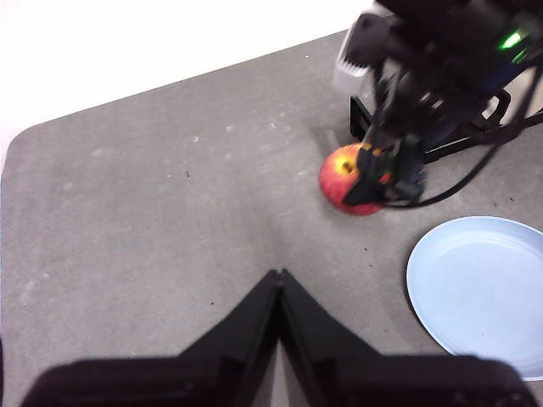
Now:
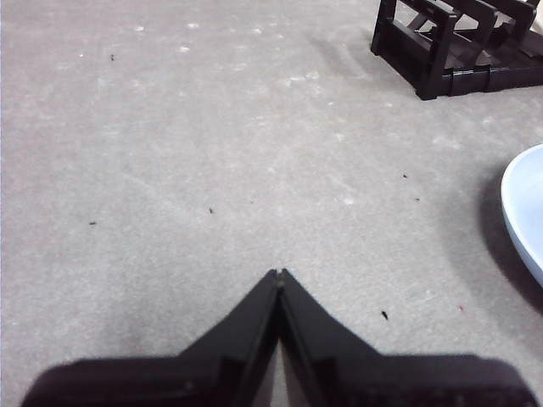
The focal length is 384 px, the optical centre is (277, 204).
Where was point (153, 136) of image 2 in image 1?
[226, 239]
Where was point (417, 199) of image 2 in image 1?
[370, 265]
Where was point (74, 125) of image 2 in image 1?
[183, 238]
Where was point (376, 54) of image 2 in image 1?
[354, 136]
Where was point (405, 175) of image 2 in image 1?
[365, 248]
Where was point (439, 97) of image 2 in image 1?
hidden
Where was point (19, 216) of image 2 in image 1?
[177, 303]
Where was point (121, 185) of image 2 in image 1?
[218, 277]
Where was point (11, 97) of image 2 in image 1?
[142, 221]
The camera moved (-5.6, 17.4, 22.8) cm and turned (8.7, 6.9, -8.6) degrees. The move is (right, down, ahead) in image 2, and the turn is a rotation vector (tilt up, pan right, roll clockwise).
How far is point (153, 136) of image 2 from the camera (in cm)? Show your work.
Same point in image 1: (226, 239)
Lens distortion: small
Without the rotation = (226, 239) rotated by (-8.7, -6.9, 8.6) degrees = (167, 288)
Parallax in y = 288 − 136 = 152 px
Pixels from centre = 288 − 204 = 84 px
Depth = (focal length × move down − pixels from centre × move ahead) ÷ parallax = (384 × 17.4 − 84 × 22.8) ÷ 152 = (6681.6 − 1915.2) ÷ 152 = 4766.4 ÷ 152 = 31.4 cm
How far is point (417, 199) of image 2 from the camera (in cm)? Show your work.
Same point in image 1: (370, 265)
Lens distortion: small
Without the rotation = (370, 265) rotated by (-8.7, -6.9, 8.6) degrees = (310, 335)
Parallax in y = 335 − 199 = 136 px
Pixels from centre = 335 − 204 = 131 px
Depth = (focal length × move down − pixels from centre × move ahead) ÷ parallax = (384 × 17.4 − 131 × 22.8) ÷ 136 = (6681.6 − 2986.8) ÷ 136 = 3694.8 ÷ 136 = 27.2 cm
